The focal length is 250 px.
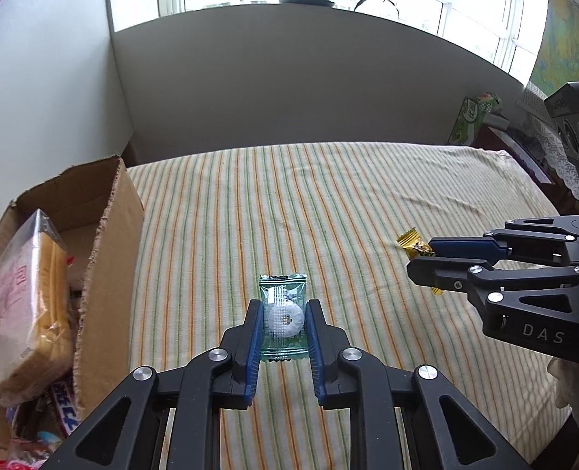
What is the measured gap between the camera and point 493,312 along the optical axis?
6.9 cm

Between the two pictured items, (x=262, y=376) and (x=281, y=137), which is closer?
(x=262, y=376)

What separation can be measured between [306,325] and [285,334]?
1.0 cm

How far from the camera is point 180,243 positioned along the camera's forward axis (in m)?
0.183

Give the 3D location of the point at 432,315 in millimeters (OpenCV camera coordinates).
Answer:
(104, 57, 153)

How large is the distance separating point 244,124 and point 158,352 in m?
0.636

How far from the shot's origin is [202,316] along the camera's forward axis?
148 millimetres

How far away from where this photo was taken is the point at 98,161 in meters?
0.155

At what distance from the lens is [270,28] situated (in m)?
0.443

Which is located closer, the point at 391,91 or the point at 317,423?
the point at 317,423

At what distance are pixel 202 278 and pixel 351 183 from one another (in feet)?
0.532

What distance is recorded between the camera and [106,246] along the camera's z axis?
115 millimetres

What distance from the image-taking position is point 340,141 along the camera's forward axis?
0.736 m

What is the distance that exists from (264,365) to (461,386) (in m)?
0.137

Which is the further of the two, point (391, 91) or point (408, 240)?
point (391, 91)

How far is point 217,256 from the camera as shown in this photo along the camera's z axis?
0.583ft

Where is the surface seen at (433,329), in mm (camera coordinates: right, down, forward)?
(103, 66, 146)

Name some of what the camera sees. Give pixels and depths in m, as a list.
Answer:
- striped bed (330,200): 0.220 m
- cardboard box (111,233): 0.123 m
- green mint candy (283,318): 0.113 m
